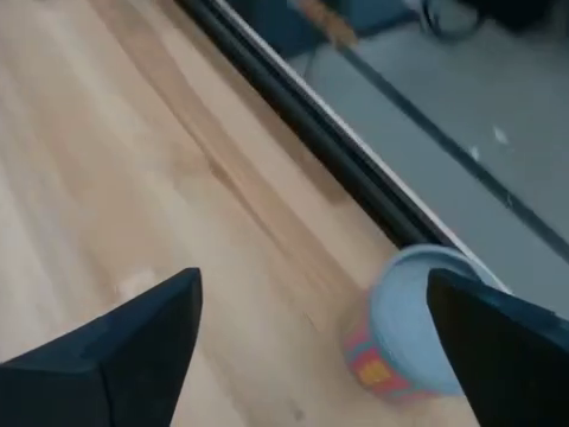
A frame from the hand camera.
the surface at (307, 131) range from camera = 0.28 meters
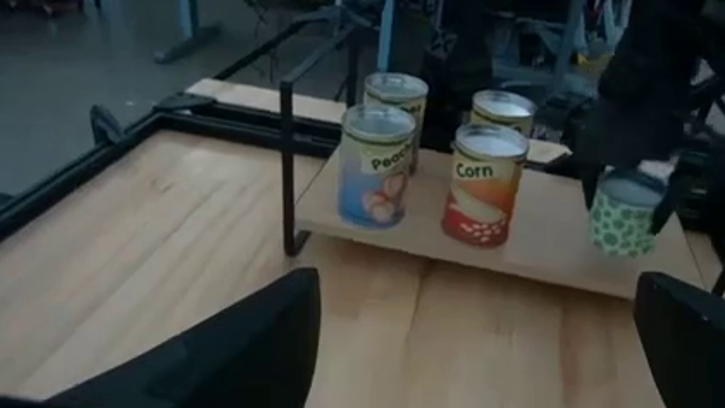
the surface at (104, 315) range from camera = 0.50 meters
